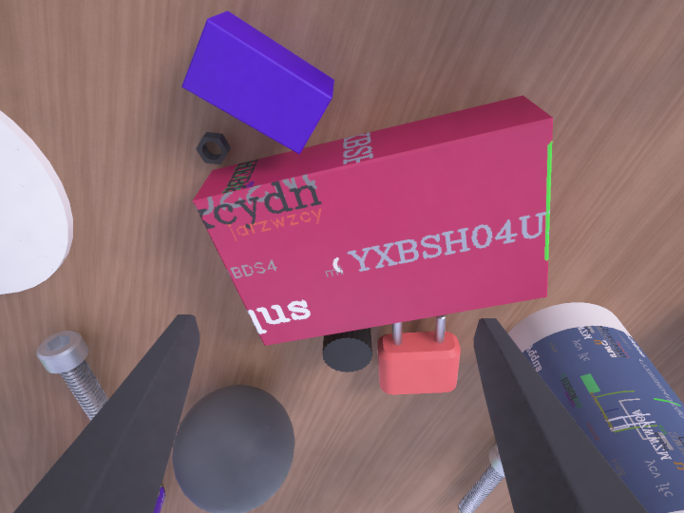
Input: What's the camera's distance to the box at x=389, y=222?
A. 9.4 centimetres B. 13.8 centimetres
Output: B.
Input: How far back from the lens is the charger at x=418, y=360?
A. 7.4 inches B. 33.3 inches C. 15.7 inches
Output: A.
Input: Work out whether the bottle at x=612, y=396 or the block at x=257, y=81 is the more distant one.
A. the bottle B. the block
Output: A.
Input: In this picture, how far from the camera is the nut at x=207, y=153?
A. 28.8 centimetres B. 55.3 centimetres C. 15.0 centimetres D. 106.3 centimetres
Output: C.
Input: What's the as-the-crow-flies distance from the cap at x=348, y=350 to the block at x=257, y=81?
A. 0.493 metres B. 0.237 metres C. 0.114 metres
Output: C.
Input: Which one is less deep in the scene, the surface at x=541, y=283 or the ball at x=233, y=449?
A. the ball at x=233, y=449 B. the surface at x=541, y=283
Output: B.
